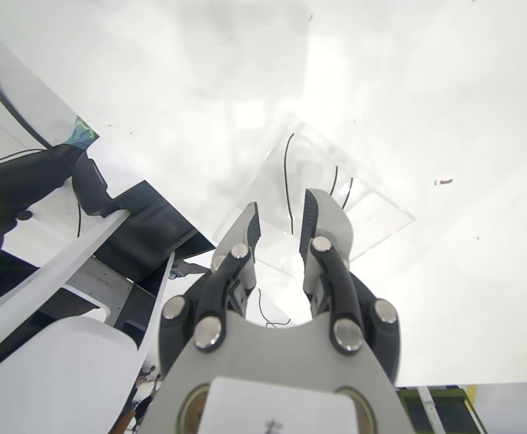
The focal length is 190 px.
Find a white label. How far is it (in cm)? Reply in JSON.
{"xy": [236, 406], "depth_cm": 4.5}
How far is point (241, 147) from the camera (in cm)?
13.5
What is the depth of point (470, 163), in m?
0.129
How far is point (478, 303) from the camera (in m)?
0.218
